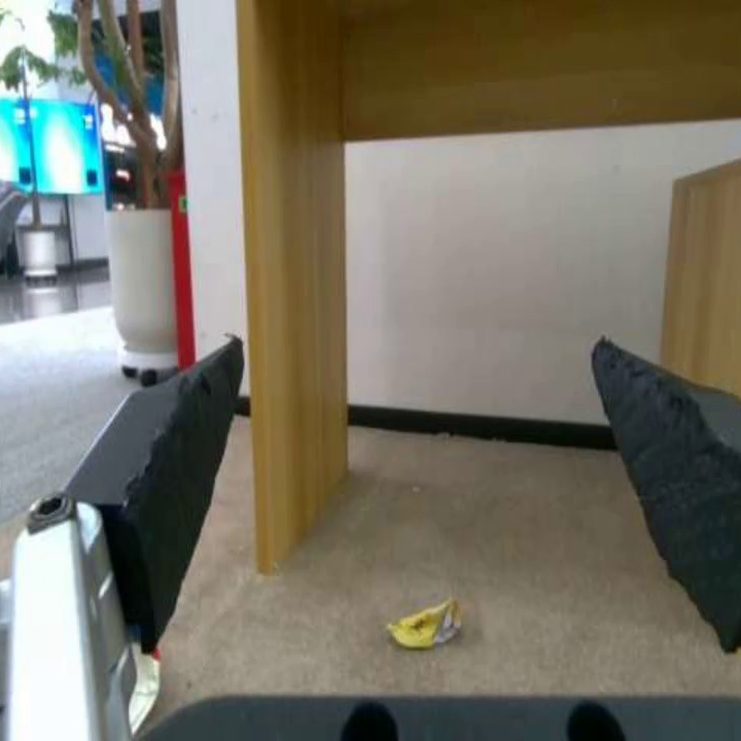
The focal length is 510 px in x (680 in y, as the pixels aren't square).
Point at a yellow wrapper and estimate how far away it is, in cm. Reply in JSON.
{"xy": [424, 624], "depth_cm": 73.2}
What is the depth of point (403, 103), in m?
1.065
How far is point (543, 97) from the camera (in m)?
0.993
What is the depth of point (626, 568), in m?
0.892
